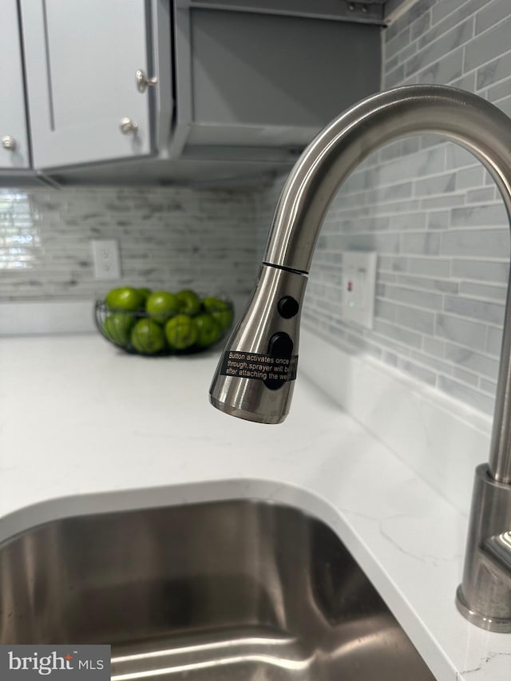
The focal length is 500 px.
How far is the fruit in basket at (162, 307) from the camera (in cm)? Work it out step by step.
Edges: (145, 307), (179, 307)
Real size ≈ 7.9 cm
Size in pixels = 179 − 145 = 34 px
Depth = focal length × real size / size in pixels = 500 × 7.9 / 34 = 116.2 cm
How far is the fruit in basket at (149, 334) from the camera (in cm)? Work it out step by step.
Edges: (147, 317), (147, 355)
Real size ≈ 8.7 cm
Size in pixels = 355 − 317 = 38 px
Depth = focal length × real size / size in pixels = 500 × 8.7 / 38 = 114.5 cm
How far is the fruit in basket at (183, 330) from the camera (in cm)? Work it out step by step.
Edges: (181, 314), (181, 351)
Real size ≈ 8.5 cm
Size in pixels = 351 − 314 = 37 px
Depth = focal length × real size / size in pixels = 500 × 8.5 / 37 = 114.9 cm
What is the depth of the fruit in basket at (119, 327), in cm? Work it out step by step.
Edges: (118, 311), (118, 347)
Real size ≈ 8.3 cm
Size in pixels = 347 − 311 = 36 px
Depth = focal length × real size / size in pixels = 500 × 8.3 / 36 = 115.3 cm
